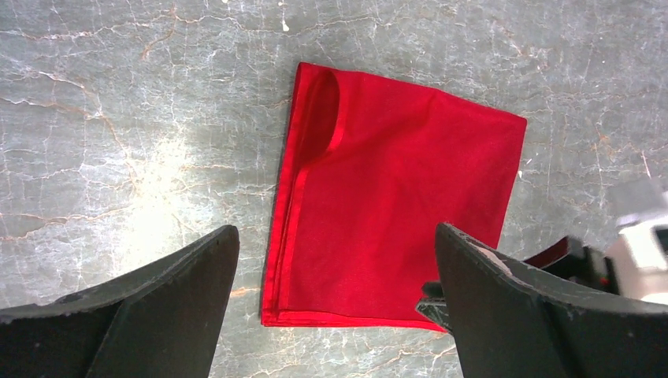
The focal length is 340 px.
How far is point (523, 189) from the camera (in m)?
0.377
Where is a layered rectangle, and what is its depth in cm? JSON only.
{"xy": [393, 213], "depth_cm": 32.8}
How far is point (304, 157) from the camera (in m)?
0.287
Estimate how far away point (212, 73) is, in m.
0.258
